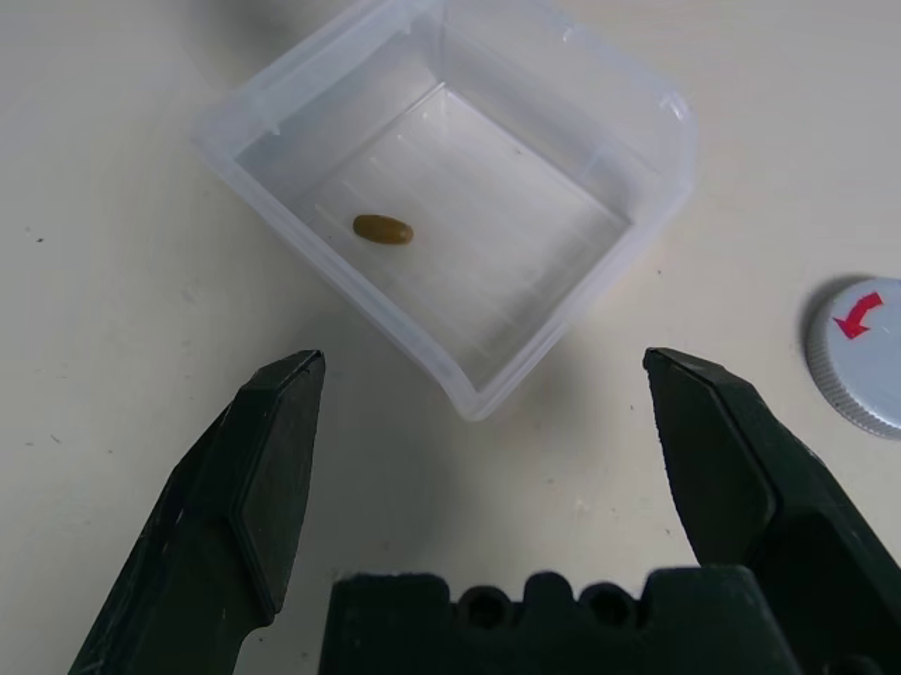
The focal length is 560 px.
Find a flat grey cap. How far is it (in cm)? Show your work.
Pixel: (858, 350)
Endpoints: (852, 283), (852, 422)
Size in pixels = 422 - 283 = 139 px
Physical size ≈ 4.4 cm
Depth = focal length × physical size / size in pixels = 560 × 4.4 / 139 = 17.7 cm
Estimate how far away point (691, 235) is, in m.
0.184
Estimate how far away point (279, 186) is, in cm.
18.7
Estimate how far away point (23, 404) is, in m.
0.165
